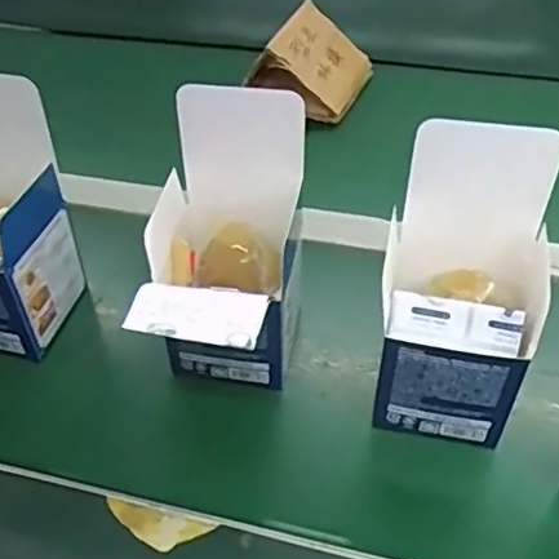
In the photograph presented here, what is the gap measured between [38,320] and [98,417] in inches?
6.04

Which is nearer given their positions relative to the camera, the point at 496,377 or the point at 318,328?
the point at 496,377

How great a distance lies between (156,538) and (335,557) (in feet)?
0.34

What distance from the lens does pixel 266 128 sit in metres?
0.44

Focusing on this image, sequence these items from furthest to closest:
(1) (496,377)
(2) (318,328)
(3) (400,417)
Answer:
(2) (318,328) → (3) (400,417) → (1) (496,377)

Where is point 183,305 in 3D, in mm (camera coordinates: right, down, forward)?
(-55, 15, 414)

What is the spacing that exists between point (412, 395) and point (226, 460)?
220mm

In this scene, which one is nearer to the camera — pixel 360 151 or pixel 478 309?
pixel 478 309

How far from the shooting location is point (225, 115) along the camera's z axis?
445 millimetres

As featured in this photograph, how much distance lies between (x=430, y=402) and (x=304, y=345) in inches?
11.43

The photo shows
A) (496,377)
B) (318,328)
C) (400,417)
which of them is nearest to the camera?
(496,377)

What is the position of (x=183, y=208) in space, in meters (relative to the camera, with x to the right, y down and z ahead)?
(-0.064, -0.048, 0.483)

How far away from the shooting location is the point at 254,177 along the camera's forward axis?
0.46 meters

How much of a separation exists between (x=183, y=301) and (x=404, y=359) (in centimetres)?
13.3

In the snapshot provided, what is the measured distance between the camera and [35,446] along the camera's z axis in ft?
2.06

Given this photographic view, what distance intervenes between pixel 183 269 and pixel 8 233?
0.12m

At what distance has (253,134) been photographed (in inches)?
17.65

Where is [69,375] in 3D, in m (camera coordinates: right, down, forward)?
(-0.177, 0.080, 0.599)

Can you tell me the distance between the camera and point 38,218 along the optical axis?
1.586 feet

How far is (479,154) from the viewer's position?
0.42m

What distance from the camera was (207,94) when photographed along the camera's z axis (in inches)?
17.19

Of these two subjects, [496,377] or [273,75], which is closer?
[496,377]

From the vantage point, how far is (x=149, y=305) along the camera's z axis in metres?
0.41
